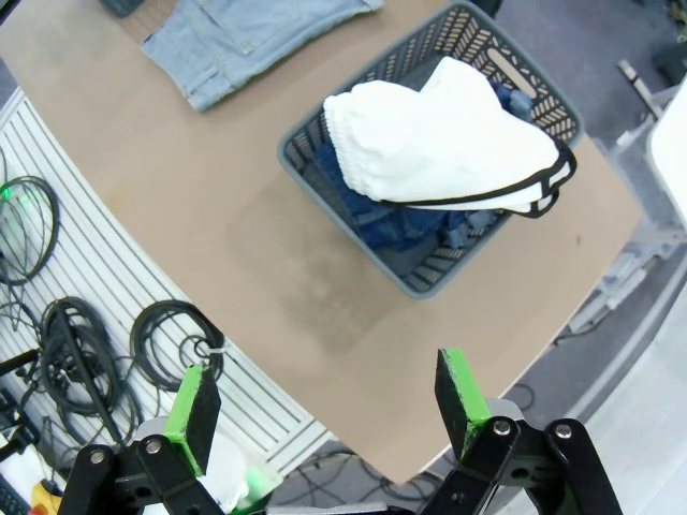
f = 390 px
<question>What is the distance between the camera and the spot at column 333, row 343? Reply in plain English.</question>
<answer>The camera is 51.7 cm from the spot at column 333, row 343.</answer>
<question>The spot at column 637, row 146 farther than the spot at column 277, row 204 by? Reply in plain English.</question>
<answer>Around 81.3 cm deeper.</answer>
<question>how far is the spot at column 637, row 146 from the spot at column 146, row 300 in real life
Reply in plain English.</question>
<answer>Roughly 188.2 cm in a straight line.</answer>
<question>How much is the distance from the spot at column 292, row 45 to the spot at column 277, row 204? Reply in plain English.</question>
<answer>About 22.1 cm apart.</answer>
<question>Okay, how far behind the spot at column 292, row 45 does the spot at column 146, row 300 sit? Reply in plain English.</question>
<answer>The spot at column 146, row 300 is 18.3 cm farther back.</answer>
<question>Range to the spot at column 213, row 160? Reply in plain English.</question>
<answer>The spot at column 213, row 160 sits about 50.2 cm away.</answer>
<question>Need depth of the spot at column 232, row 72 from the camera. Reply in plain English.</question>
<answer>Roughly 46.4 cm from the viewpoint.</answer>
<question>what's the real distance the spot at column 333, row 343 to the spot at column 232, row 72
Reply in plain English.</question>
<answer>Just about 39.1 cm.</answer>
